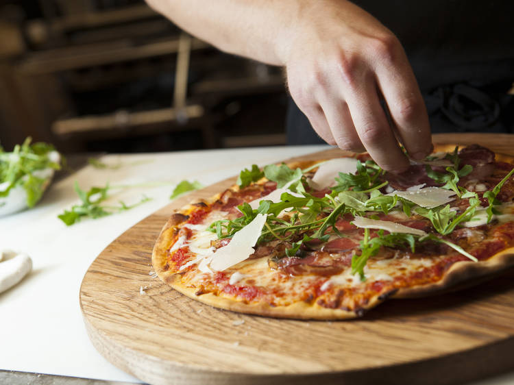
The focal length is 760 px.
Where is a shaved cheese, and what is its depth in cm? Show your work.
Location: (385, 226)
Edge pixels: (353, 220), (425, 233)
Size in the image = √((425 - 353)² + (233 - 220)²) = 73 px
Physical size ≈ 4.9 cm
Distance = focal length · physical size / size in the image = 760 · 4.9 / 73 = 51.0 cm
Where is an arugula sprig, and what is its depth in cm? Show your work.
Location: (94, 205)
Edge pixels: (57, 216), (150, 198)
Size in the image = √((150 - 57)² + (216 - 198)²) = 95 px
Physical size ≈ 9.0 cm
Distance = focal length · physical size / size in the image = 760 · 9.0 / 95 = 72.0 cm
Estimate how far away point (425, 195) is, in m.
0.547
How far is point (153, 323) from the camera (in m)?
0.479
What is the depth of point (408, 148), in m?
0.546
